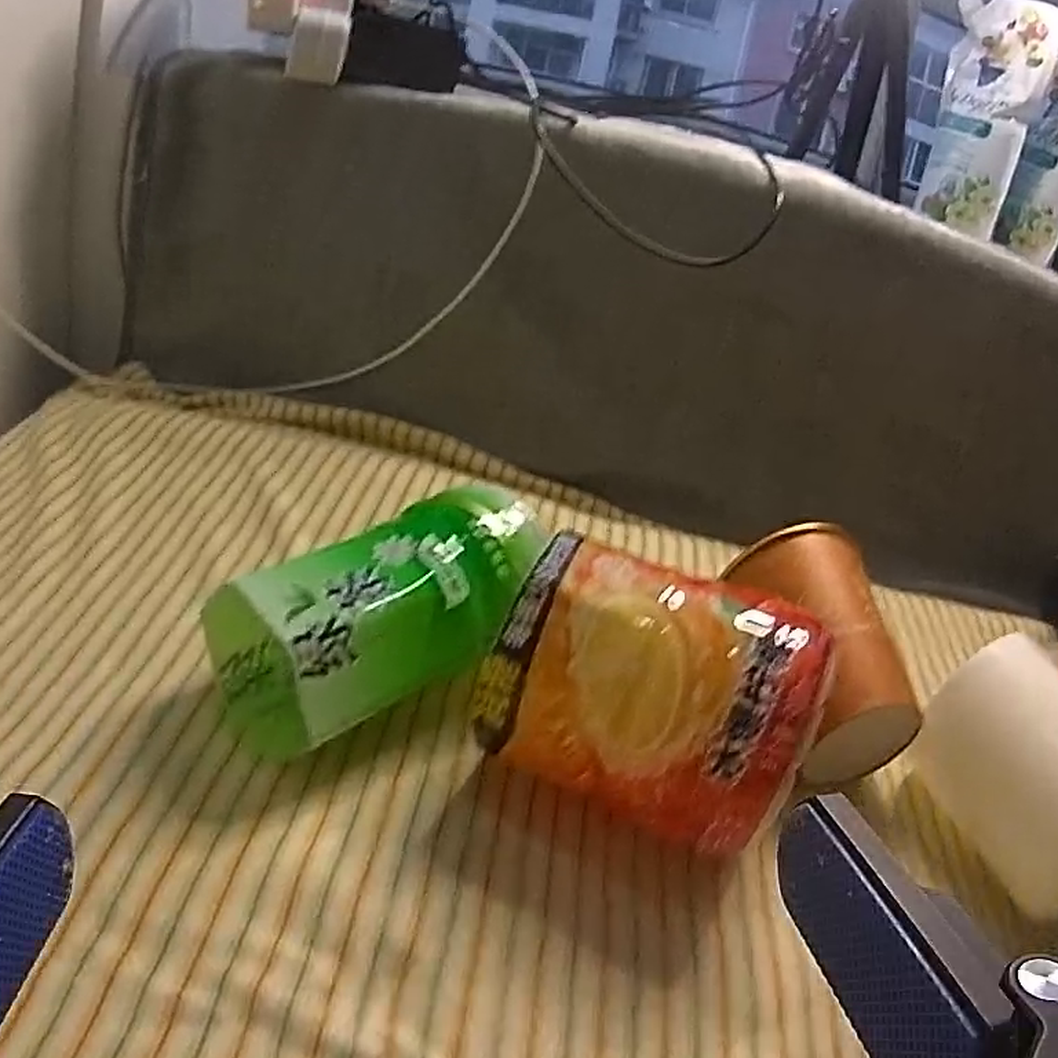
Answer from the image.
> Cropping in from just one edge, from which edge, top or bottom, would the green cup at (367, 617) survive longer than the grey padded backrest at (718, 301)?
Top
> If the camera may only move in a straight line, which of the green cup at (367, 617) or the grey padded backrest at (718, 301) is the longer trip to bump?
The grey padded backrest
> Does moving the grey padded backrest at (718, 301) rightward, as the camera sees it, eat into the gap between it and the green cup at (367, 617)?
No
> Picture this frame reflected across its horizontal center line. On which side of the grey padded backrest at (718, 301), right or left, does the white cup at (1035, 783) land?
Right
> Does the white cup at (1035, 783) fall short of being as close to the camera as the power strip at (360, 25)?
No
> Which half of the frame is the better place to drop a tool that must not touch the part of the striped cushion at (196, 1017), right or left?
Right
